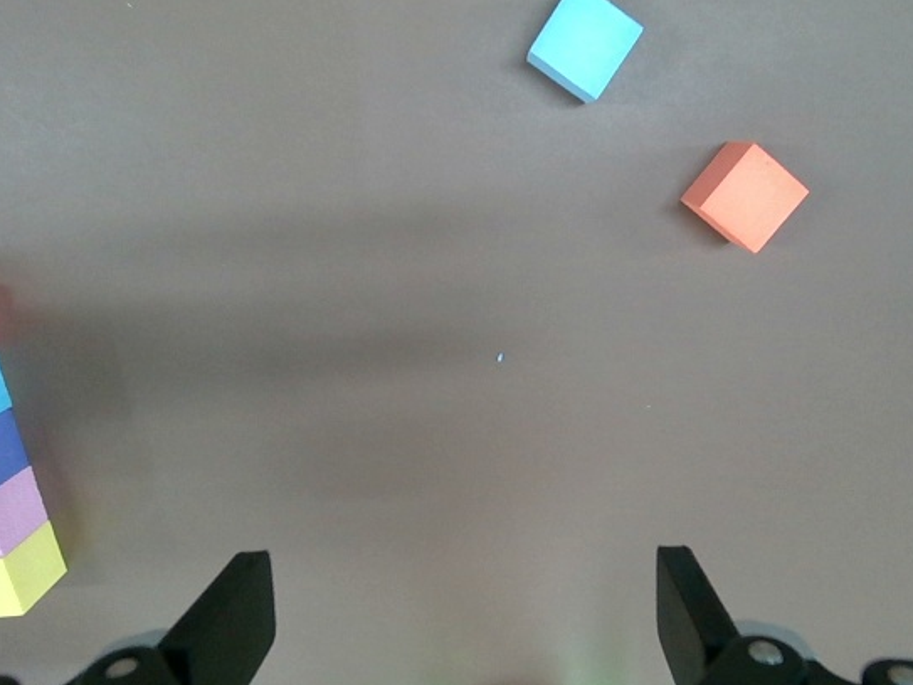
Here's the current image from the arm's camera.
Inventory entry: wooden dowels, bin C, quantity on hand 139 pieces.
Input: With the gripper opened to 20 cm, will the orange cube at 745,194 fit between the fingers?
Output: yes
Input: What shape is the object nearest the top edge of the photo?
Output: A cube
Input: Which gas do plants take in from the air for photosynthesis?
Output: Carbon dioxide
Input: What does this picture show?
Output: A robot gripper's two dark fingers are over a plain grey surface with a few coloured blocks on it, some of them lined up at the left edge.
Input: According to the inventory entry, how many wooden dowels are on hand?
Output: There are 139 pieces on hand.
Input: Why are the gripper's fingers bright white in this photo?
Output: They aren't white; the gripper's fingers are black.
